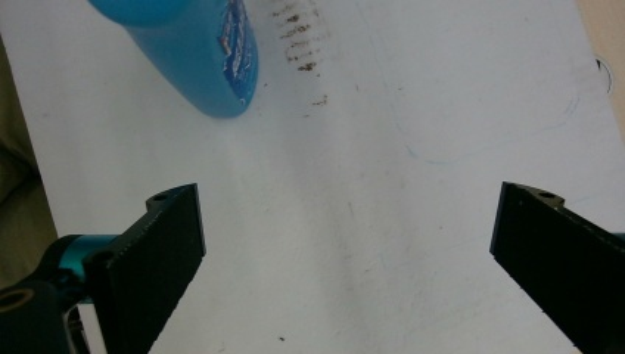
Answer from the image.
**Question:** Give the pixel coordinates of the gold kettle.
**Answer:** There isn't a gold kettle in this view.

